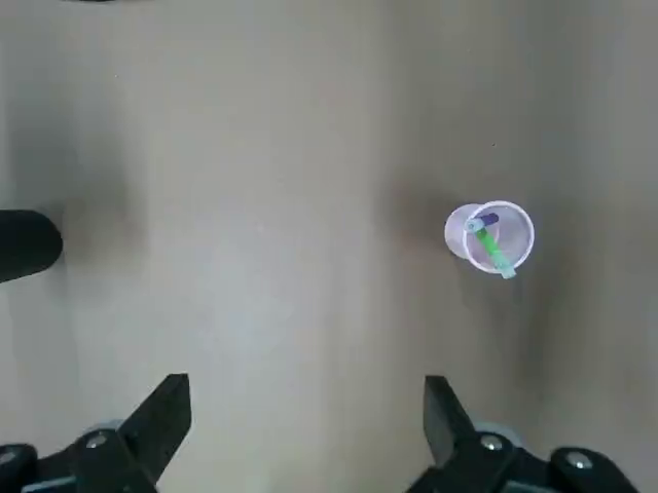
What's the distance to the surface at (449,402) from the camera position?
Around 0.119m
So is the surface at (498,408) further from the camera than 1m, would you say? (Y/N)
N
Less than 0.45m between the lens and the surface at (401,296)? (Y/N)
N
